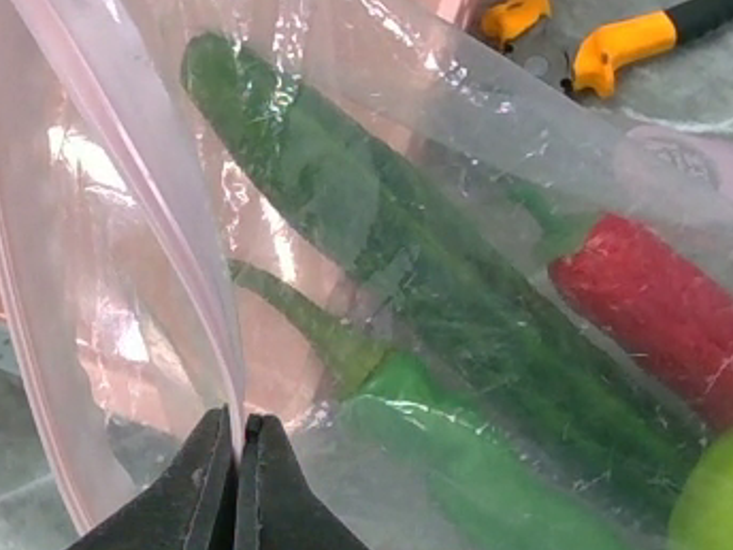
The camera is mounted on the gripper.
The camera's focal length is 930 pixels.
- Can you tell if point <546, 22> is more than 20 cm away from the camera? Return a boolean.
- true
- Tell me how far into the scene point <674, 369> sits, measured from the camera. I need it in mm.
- Around 208 mm.
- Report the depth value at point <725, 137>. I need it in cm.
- Depth: 32.2 cm.
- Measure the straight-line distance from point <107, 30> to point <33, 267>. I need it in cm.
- Close to 4.6 cm.
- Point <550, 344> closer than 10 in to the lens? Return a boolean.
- true
